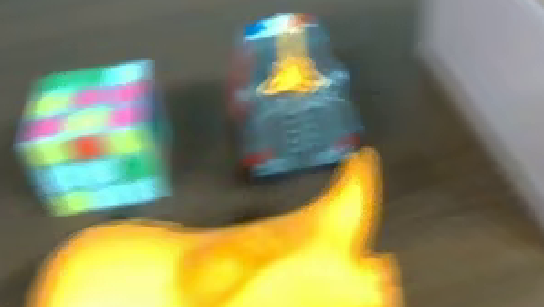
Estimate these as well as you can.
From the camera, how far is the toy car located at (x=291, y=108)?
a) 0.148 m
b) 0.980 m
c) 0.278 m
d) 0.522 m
c)

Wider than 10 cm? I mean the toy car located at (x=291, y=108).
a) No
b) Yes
a)

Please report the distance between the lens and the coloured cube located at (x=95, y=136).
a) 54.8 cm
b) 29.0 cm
b)

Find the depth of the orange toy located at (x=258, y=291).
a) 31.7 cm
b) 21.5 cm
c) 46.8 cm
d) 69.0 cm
b)

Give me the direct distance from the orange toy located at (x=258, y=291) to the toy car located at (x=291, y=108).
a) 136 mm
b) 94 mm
b)

